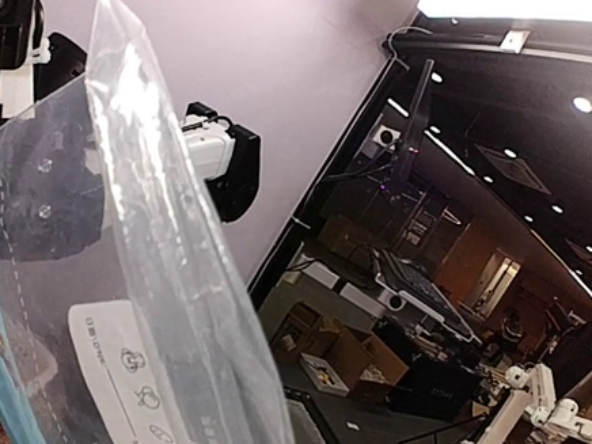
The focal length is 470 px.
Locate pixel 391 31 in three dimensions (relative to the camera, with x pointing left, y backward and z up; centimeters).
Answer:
(-17.4, -79.4, 34.8)

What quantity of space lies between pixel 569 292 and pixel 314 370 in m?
3.26

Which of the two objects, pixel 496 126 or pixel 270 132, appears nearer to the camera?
pixel 270 132

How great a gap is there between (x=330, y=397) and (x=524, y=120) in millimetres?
3043

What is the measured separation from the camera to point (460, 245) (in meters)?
5.39

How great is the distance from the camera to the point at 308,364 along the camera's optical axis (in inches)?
131.59

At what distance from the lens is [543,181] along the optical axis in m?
4.51

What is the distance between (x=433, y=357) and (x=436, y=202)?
2418mm

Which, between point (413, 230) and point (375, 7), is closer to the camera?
point (375, 7)

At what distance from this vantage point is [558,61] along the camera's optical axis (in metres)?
0.47

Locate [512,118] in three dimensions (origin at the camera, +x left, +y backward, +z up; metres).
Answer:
(-2.104, -4.146, 1.027)

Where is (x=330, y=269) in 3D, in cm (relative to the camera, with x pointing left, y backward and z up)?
(-6.5, -87.0, -8.9)

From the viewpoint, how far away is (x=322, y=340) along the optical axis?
3.44 meters

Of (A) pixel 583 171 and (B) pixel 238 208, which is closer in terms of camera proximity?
(B) pixel 238 208

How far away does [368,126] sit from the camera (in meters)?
0.82

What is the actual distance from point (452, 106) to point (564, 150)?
1.57 meters

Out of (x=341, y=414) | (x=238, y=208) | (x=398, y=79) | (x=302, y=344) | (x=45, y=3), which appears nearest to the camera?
(x=238, y=208)

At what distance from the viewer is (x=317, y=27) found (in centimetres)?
74.4

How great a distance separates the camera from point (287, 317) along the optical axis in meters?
3.31

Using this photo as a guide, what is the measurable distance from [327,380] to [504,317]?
9.441 feet

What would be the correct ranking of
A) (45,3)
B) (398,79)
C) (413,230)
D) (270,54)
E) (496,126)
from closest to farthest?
1. (45,3)
2. (270,54)
3. (398,79)
4. (496,126)
5. (413,230)

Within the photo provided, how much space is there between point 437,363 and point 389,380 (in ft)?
1.45

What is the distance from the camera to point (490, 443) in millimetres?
861
